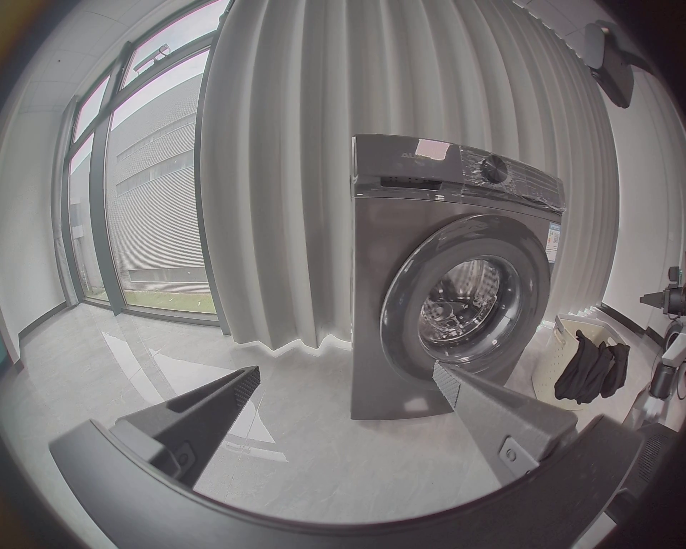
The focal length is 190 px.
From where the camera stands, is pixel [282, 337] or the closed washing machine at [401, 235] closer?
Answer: It looks like the closed washing machine at [401, 235] is nearer.
